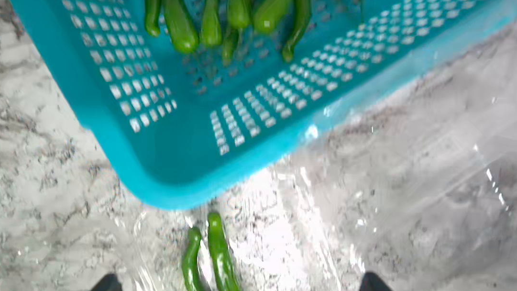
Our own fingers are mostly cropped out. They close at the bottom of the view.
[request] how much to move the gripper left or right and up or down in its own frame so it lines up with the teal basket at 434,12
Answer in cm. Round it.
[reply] right by 13cm; up by 4cm
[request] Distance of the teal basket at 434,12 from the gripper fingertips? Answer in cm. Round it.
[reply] 20cm
